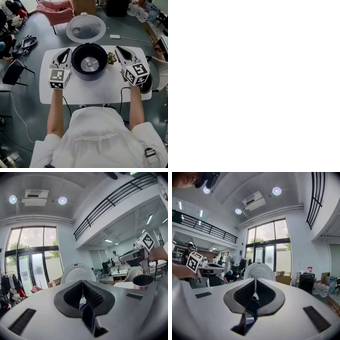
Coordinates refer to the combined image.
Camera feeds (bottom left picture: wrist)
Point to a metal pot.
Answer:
[142,280]

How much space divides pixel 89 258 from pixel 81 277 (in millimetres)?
3870

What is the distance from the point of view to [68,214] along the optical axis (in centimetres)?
332.1

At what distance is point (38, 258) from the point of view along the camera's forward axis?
85.20 inches

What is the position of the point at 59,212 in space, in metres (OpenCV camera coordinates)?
(-1.860, -3.408, 2.836)

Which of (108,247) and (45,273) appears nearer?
(45,273)

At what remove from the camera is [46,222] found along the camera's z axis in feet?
8.524

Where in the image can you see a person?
(116, 258)

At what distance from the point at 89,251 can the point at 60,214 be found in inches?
157.87

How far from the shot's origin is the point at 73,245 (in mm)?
3511

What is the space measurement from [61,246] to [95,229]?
2283 mm

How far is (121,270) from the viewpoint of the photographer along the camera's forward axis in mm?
1584

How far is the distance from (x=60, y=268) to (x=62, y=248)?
1.262m

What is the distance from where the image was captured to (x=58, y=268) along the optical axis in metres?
2.721

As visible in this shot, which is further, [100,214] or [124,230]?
[124,230]

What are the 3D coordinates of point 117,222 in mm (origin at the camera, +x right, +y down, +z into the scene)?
(1640, -1679, 1921)

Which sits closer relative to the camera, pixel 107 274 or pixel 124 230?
pixel 124 230

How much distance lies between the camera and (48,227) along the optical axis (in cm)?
294.6

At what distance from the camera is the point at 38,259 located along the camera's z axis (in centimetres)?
217.2
